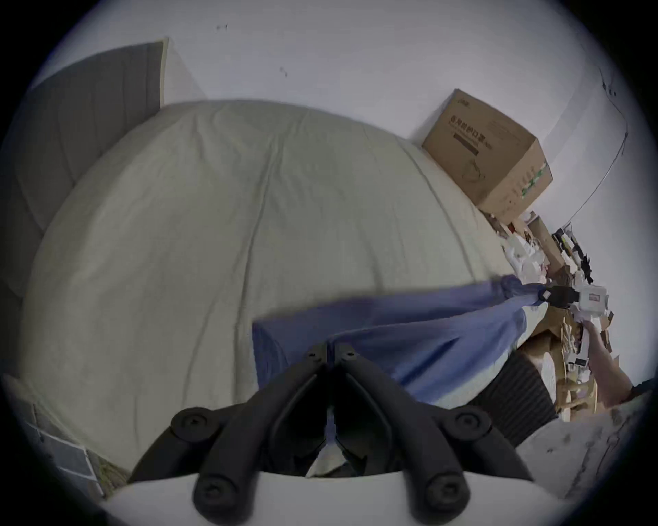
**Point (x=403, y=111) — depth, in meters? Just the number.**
0.822

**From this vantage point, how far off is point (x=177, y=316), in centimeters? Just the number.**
15.9

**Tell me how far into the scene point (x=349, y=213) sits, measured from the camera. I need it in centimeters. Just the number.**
33.3

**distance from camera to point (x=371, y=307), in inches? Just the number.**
9.4

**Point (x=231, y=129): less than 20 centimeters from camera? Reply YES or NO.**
NO.

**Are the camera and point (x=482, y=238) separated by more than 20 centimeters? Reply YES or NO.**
YES.

